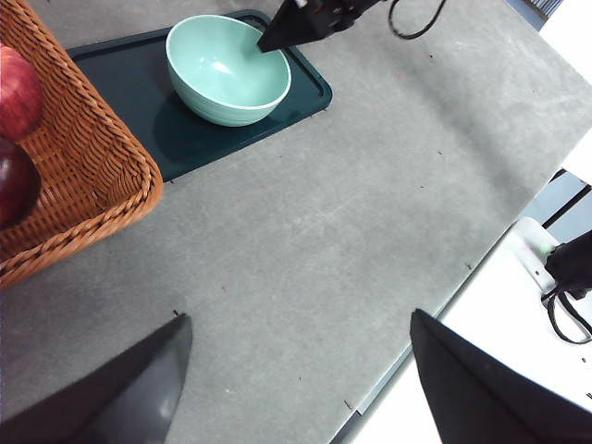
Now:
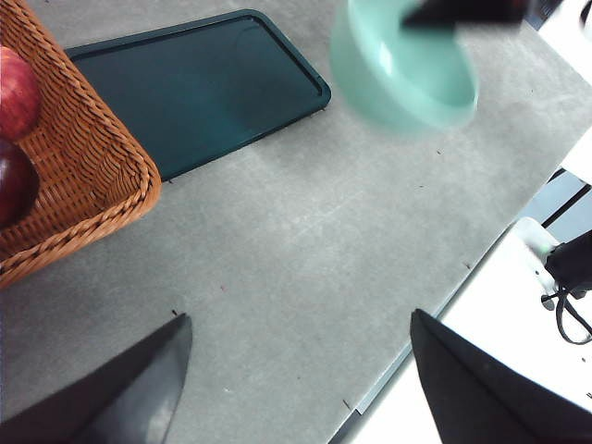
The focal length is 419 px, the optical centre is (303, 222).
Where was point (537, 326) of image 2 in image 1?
[534, 326]
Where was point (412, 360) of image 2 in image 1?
[412, 360]
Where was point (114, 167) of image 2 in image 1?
[115, 167]
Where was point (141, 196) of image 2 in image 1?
[143, 196]
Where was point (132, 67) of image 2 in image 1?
[134, 66]
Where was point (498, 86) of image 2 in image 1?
[499, 86]
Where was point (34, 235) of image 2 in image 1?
[36, 235]
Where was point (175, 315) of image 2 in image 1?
[176, 315]
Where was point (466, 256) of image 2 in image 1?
[467, 257]
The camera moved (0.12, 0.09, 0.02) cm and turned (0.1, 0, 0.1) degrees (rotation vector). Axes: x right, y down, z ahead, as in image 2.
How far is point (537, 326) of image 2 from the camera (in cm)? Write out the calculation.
In image 1: (534, 326)
Lens distortion: small
Corrected for the turn = (534, 326) rotated by (-0.1, 0, -0.1) degrees = (534, 326)
Shift in x = 534 − 537 = -3 px, too small to triangulate
Depth ≈ 47.1 cm
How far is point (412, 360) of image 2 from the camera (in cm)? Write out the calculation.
In image 1: (412, 360)
Lens distortion: small
Corrected for the turn = (412, 360) rotated by (-0.1, 0, -0.1) degrees = (412, 361)
Shift in y = 361 − 360 = 1 px, too small to triangulate
Depth ≈ 39.5 cm
